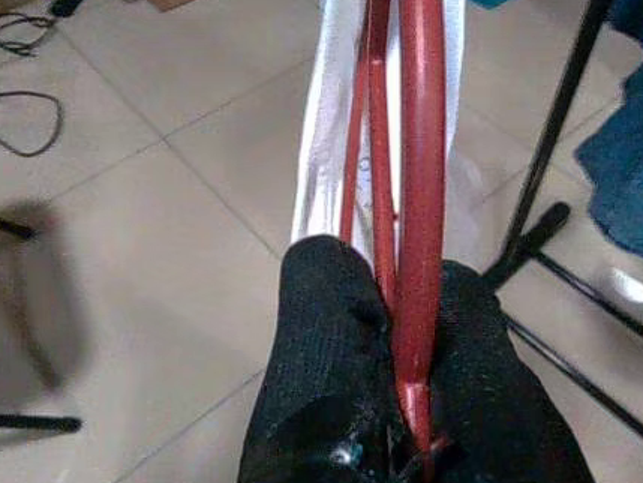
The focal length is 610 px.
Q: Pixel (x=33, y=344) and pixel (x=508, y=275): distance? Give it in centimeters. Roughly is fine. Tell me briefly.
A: Pixel (x=33, y=344) and pixel (x=508, y=275) are 79 cm apart.
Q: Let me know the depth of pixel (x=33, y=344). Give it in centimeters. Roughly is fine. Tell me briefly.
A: Pixel (x=33, y=344) appears at a camera distance of 101 cm.
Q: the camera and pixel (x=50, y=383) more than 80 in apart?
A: No
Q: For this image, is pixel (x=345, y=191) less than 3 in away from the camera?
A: No
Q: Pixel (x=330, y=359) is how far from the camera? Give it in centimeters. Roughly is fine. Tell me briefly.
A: Pixel (x=330, y=359) lies at roughly 7 cm from the camera.
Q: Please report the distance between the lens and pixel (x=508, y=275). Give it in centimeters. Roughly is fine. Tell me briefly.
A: The range from the camera to pixel (x=508, y=275) is 99 cm.
